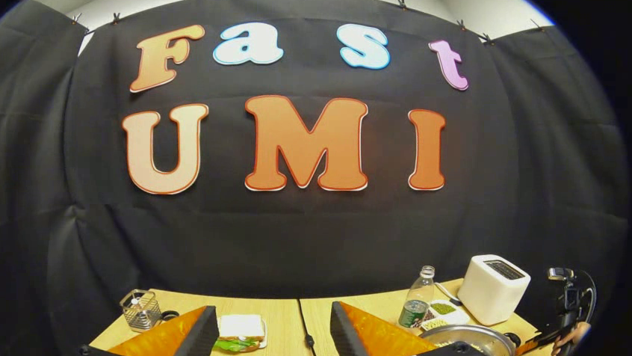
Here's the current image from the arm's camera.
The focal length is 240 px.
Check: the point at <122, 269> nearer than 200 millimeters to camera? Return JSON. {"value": false}
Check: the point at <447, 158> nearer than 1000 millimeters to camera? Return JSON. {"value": true}
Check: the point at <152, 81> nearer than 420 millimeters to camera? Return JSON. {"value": false}
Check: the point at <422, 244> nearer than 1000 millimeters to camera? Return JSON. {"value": true}
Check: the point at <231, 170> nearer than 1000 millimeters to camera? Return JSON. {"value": true}
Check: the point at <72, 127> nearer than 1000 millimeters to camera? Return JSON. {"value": true}
